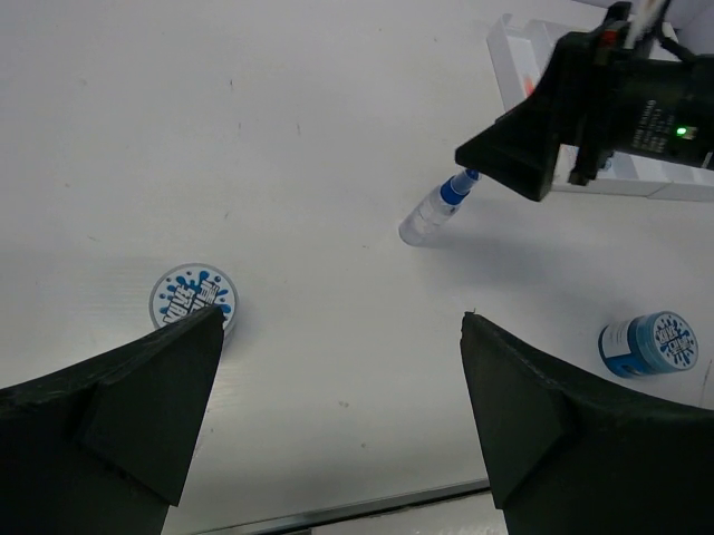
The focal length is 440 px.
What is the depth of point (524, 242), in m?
0.525
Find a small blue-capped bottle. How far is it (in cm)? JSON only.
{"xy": [440, 205], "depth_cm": 40.1}
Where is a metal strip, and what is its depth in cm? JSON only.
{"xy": [397, 504], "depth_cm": 38.3}
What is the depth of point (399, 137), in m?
0.521
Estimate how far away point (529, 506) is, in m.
0.088
